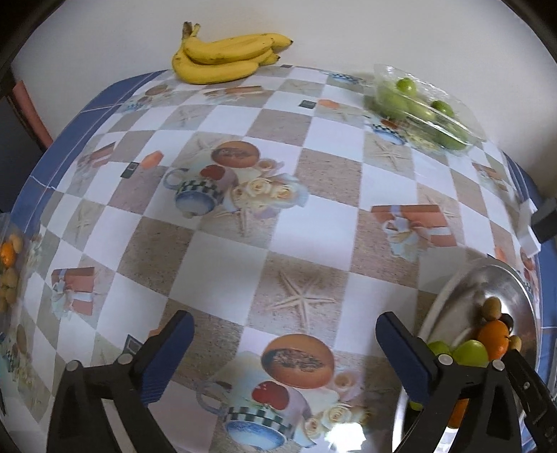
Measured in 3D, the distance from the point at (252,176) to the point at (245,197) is 2.6 cm.
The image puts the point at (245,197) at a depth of 19.7 cm.
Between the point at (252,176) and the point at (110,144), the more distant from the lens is the point at (110,144).
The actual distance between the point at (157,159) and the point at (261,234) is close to 16.3 cm.
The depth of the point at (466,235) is 18.1 cm.
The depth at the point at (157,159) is 22.5 cm.
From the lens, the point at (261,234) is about 18.1 cm away.
